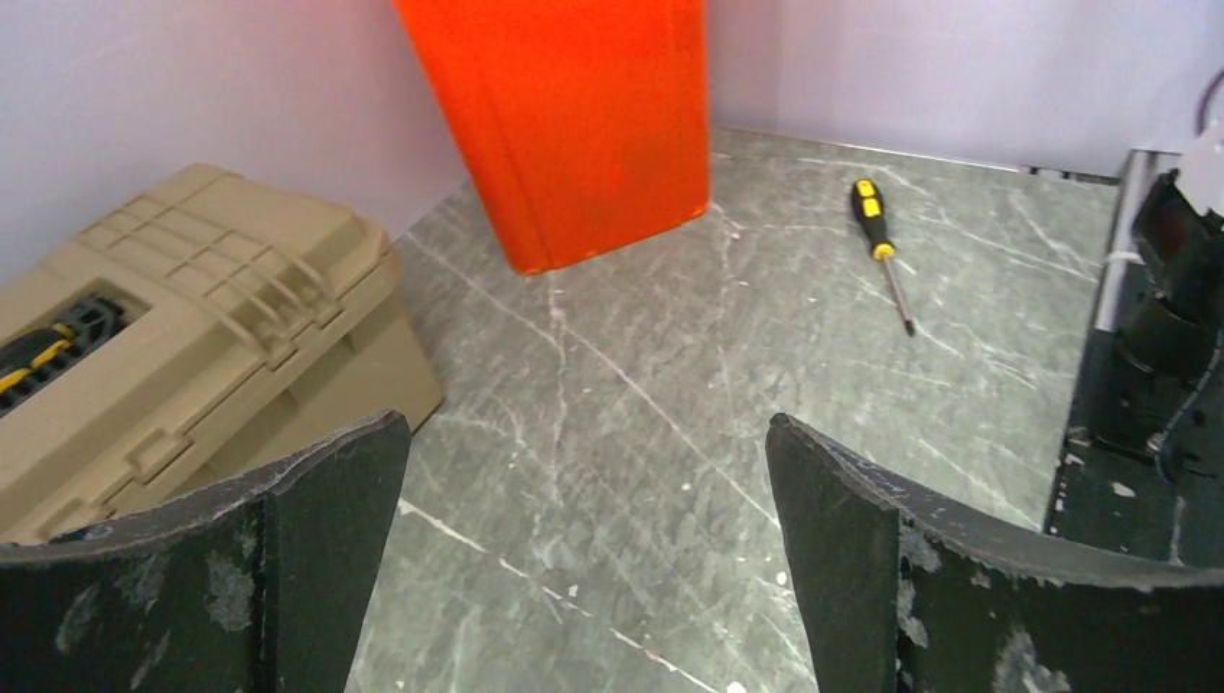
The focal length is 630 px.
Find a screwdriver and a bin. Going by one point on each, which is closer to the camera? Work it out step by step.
Screwdriver: at (865, 194), depth ~ 61.7 cm
Bin: at (567, 78), depth ~ 52.4 cm
Compare the depths: 52.4 < 61.7
Closer to the camera: bin
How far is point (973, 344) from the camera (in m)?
0.509
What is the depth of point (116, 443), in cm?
33.9
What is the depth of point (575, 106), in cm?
54.5
